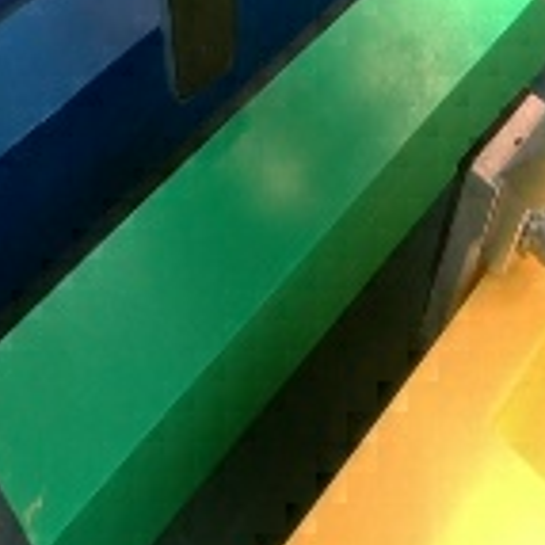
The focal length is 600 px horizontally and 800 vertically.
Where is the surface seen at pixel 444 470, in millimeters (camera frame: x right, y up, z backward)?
(28, -24, -96)

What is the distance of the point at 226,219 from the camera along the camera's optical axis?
143 millimetres

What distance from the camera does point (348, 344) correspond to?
168 millimetres

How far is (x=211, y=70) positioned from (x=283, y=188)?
0.036 meters

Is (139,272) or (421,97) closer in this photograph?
(139,272)

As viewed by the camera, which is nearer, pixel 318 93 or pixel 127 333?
pixel 127 333

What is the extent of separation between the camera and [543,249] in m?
0.106

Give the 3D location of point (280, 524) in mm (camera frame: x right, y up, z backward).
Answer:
(2, -47, -147)

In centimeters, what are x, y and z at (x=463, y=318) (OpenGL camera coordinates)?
(3.5, -0.6, -10.8)

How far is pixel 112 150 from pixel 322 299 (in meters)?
0.075

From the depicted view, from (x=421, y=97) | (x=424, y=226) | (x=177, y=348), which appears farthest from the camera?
(x=424, y=226)

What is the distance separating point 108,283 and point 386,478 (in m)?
0.073

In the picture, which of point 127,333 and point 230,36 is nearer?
point 127,333

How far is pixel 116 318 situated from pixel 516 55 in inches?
5.28

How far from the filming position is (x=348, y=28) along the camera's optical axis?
17.1 cm

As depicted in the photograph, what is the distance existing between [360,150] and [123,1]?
8.2 cm

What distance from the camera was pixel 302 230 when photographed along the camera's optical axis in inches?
5.53

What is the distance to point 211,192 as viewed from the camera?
0.147 metres

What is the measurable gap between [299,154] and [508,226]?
6.1 centimetres

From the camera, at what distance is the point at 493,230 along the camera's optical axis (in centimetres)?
10.6

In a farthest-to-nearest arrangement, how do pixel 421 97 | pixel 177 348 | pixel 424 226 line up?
pixel 424 226
pixel 421 97
pixel 177 348

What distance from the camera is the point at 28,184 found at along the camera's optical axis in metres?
0.166

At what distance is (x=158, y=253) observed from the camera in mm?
139
